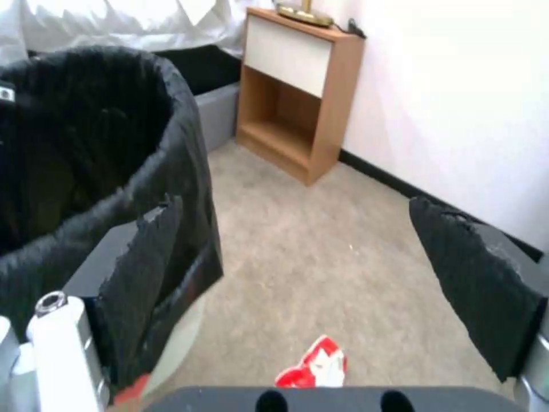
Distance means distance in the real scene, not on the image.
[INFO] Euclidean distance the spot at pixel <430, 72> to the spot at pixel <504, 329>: 125.0 centimeters
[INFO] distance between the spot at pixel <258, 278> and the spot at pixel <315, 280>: 16.3 centimeters
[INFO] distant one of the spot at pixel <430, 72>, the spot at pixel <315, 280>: The spot at pixel <430, 72>
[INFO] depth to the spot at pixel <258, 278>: 76.6 centimeters
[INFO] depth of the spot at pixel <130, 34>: 80.2 centimeters
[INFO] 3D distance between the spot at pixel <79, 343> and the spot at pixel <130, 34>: 91.7 centimeters
